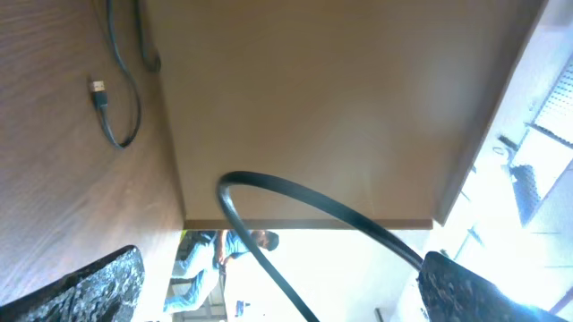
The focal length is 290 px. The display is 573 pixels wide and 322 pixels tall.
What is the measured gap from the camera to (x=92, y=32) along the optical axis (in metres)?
0.365

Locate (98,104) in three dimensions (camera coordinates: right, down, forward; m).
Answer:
(-0.241, -0.073, 0.366)

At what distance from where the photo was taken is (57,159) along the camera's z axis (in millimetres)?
296

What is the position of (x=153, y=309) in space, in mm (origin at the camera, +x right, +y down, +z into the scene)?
(-257, 283, 553)

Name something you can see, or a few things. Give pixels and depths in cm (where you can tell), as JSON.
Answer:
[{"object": "USB plug", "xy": [99, 91], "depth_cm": 36.2}, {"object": "cable", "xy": [296, 191]}]

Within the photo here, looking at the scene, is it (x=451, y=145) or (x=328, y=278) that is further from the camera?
(x=328, y=278)

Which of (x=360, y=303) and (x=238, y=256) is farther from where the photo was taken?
(x=360, y=303)

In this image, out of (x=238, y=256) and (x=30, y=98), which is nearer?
(x=30, y=98)

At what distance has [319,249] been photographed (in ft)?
9.659

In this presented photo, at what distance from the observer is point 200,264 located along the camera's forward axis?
2484 millimetres

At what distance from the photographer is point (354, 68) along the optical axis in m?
0.652

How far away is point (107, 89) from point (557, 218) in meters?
2.519

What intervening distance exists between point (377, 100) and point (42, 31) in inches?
24.02

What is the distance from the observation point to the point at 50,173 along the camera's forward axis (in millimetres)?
285

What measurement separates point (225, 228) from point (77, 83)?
2.007ft

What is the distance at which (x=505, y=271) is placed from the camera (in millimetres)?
2163

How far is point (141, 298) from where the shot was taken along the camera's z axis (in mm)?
501

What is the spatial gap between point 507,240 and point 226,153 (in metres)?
2.322
